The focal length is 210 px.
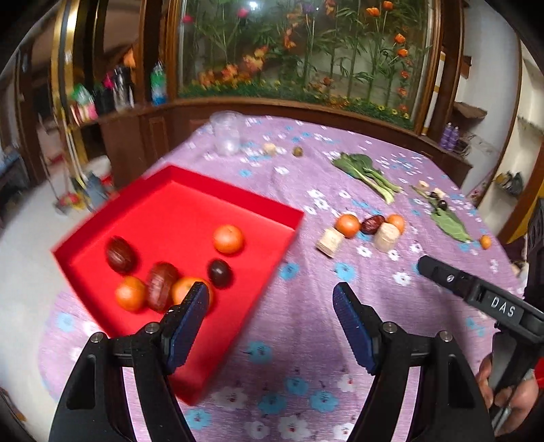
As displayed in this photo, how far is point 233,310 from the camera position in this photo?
184 millimetres

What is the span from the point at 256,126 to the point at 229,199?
0.408 metres

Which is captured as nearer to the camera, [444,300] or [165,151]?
[444,300]

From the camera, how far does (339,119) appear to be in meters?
1.181

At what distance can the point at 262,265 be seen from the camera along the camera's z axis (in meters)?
0.229

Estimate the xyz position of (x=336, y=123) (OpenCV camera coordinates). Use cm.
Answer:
(42.4, -69.5, 120.3)

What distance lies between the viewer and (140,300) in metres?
0.153

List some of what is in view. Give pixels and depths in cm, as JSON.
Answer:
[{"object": "red tray", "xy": [238, 204], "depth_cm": 29.0}, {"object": "dark plum", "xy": [220, 272], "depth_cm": 18.9}]

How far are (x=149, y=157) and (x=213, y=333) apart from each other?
153.1 centimetres

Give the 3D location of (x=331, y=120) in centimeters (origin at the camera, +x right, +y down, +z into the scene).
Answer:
(38.9, -70.7, 119.3)

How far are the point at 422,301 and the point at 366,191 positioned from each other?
22.8 centimetres

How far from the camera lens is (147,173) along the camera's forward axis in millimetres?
356

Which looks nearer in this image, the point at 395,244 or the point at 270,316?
the point at 270,316

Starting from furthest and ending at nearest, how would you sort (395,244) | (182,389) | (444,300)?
(395,244) > (444,300) > (182,389)

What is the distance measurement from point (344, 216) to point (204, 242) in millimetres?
185

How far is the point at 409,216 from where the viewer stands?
1.080 ft

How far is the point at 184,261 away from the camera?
8.48 inches

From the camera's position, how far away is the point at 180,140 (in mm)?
1336
